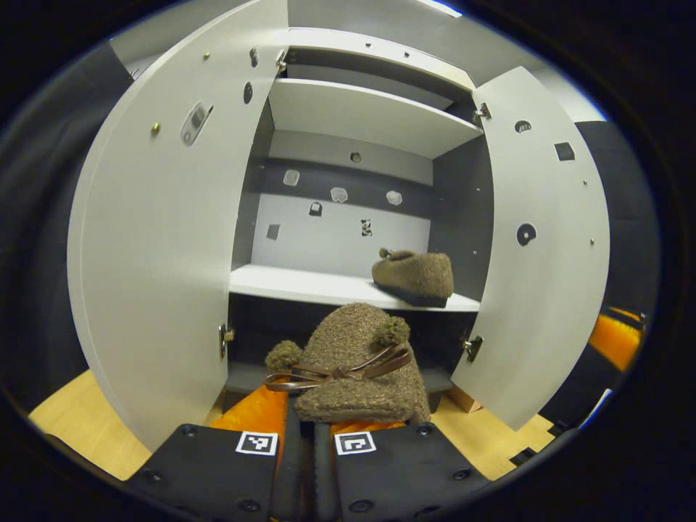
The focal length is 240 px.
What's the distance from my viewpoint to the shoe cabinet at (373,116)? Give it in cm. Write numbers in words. Forty-seven centimetres
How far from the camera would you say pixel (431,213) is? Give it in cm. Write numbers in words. Sixty-six centimetres
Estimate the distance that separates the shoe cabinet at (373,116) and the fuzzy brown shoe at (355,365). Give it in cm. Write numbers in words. Fifty-nine centimetres
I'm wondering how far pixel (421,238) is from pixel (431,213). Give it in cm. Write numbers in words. Nine centimetres
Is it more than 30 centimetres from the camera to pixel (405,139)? Yep
